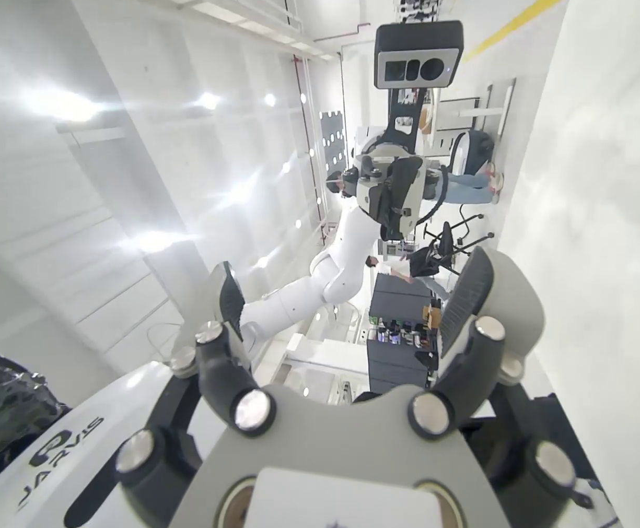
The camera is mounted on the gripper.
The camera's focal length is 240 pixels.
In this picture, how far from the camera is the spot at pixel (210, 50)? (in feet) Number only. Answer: 13.6
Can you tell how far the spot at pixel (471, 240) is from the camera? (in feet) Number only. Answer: 9.1
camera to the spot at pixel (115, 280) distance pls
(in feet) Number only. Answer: 13.3
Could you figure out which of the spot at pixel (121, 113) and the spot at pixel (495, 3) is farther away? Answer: spot at pixel (121, 113)
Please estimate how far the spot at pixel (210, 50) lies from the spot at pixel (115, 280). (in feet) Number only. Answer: 14.0
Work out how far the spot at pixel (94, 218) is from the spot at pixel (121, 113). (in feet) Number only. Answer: 5.4
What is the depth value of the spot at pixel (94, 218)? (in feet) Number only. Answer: 12.4
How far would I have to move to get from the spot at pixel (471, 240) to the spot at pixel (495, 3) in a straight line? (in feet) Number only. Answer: 8.7
